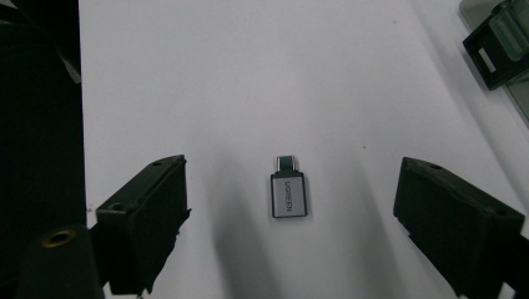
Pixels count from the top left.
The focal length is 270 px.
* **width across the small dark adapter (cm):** 1.3
